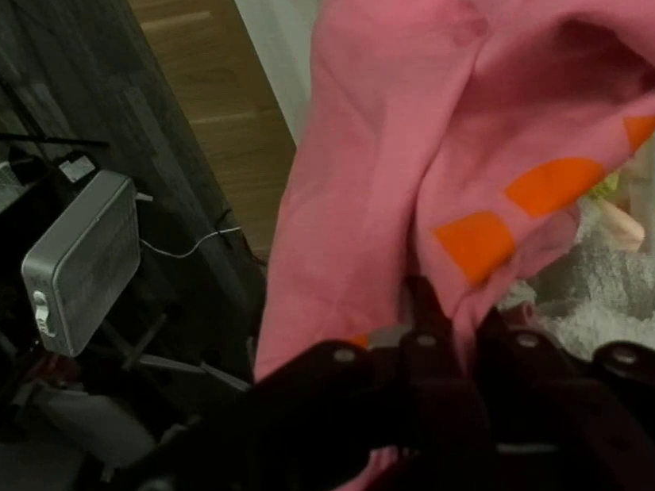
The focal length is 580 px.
Q1. What's the distance from my viewpoint to point (177, 82) in feet?
A1. 3.0

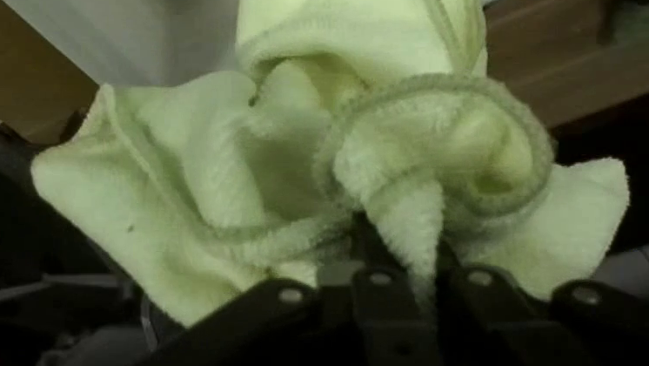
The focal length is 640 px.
Q2. What's the distance from my viewpoint to point (592, 93) in feet?
A2. 3.5

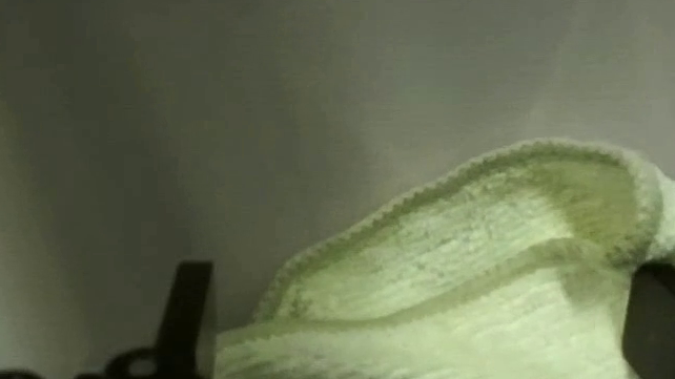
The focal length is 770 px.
Q3. What's the distance from my viewpoint to point (340, 76) in feet?
A3. 0.6

